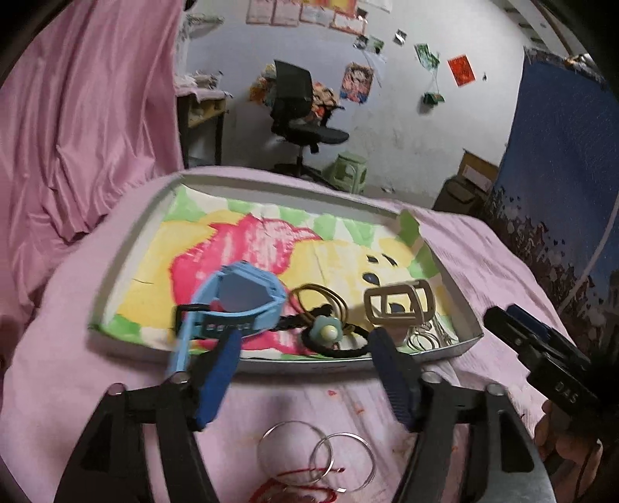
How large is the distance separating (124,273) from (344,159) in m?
1.878

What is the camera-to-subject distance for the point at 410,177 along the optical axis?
2137mm

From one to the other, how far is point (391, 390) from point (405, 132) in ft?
7.748

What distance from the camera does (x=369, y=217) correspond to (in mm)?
359

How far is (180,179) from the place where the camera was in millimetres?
265

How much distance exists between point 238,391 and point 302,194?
0.885 feet

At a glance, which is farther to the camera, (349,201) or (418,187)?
(418,187)

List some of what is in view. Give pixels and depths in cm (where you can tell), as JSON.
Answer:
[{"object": "flower hair tie", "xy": [327, 333]}, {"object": "red string", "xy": [294, 492]}, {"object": "shallow tray", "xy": [127, 247], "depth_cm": 16.2}, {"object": "blue watch", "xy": [235, 305], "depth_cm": 16.3}]

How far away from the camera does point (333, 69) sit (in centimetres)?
138.6

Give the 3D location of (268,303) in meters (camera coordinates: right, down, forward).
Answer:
(-0.024, 0.022, 0.149)

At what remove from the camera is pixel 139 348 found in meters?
0.108

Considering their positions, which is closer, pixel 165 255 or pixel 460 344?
pixel 460 344

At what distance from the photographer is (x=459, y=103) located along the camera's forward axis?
1599 millimetres

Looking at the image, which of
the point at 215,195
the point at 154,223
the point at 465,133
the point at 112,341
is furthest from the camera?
the point at 465,133

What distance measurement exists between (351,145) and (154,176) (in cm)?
172.3

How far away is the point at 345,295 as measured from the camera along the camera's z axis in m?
0.226

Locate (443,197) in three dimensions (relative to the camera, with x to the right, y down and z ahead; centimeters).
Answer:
(89.6, -46.5, 131.9)

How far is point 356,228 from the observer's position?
1.115 feet
